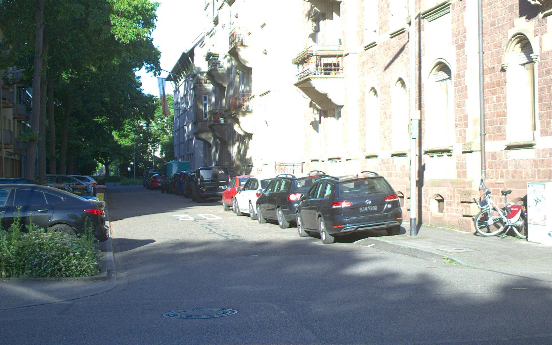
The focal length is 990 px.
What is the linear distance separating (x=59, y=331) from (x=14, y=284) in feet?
17.3

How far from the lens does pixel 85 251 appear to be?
49.3ft

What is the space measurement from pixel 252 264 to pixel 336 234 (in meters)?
5.50

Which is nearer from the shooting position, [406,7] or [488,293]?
[488,293]

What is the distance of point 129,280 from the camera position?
586 inches

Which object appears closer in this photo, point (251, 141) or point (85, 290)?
point (85, 290)

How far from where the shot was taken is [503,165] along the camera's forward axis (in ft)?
69.3

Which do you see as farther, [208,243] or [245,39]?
[245,39]

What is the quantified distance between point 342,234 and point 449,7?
6236mm

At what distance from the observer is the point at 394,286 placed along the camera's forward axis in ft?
40.9

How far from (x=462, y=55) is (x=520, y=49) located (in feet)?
8.65

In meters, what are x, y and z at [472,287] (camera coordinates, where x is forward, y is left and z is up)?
(12.25, -2.46, -1.46)

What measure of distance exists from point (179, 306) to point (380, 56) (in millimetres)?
20693

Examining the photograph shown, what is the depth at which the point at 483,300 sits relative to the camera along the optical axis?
35.2ft

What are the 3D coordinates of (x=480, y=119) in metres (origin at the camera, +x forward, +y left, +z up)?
(21.66, -4.54, 1.08)

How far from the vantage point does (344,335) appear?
27.7 ft

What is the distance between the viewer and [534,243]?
59.3 feet

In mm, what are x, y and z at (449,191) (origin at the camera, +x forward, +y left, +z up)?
(23548, -4183, -541)

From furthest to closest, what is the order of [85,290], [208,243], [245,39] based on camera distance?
[245,39] > [208,243] > [85,290]

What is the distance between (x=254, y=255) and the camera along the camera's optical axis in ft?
60.8

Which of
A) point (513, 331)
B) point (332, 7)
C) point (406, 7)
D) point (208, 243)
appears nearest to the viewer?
point (513, 331)

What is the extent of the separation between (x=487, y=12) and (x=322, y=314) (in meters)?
13.4

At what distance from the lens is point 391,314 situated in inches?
378
